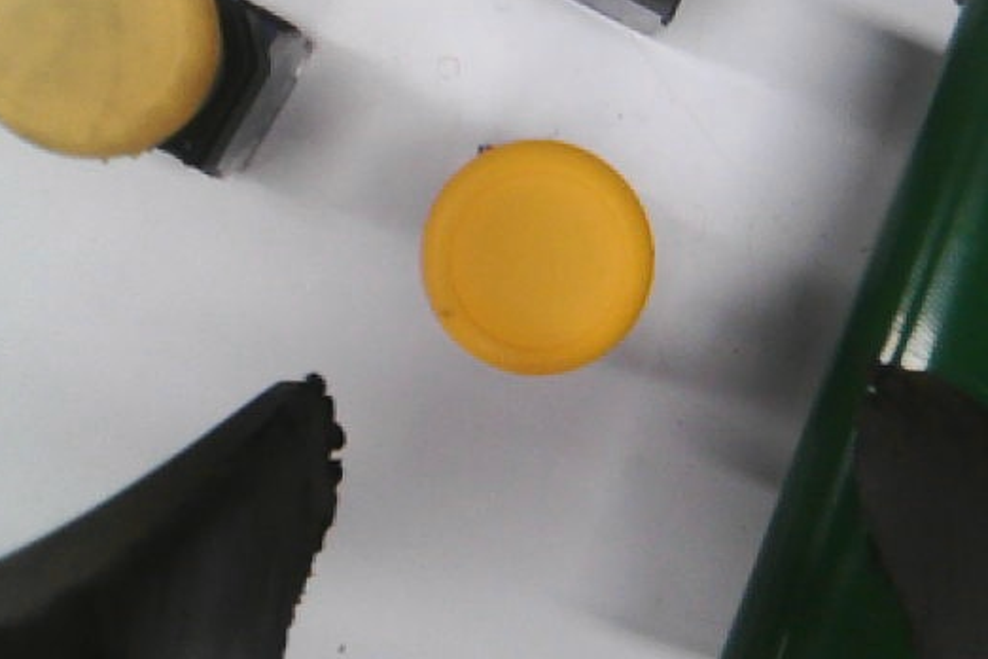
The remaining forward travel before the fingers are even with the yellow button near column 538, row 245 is 1.7 in.
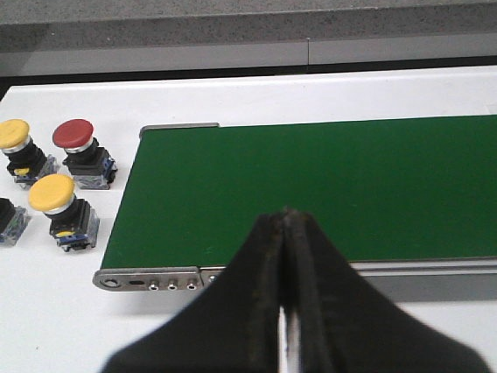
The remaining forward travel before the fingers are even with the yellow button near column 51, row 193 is 9.3 in.
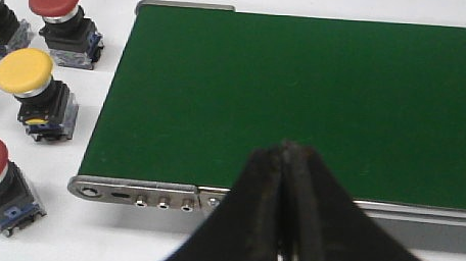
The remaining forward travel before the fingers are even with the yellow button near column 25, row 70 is 9.1 in.
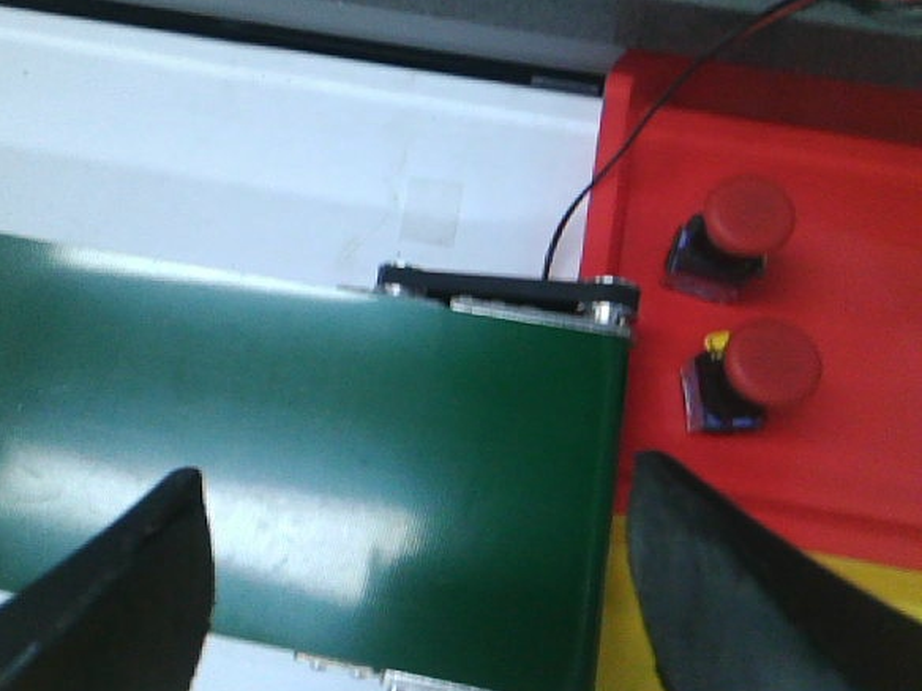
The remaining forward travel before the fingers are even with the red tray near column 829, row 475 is 8.1 in.
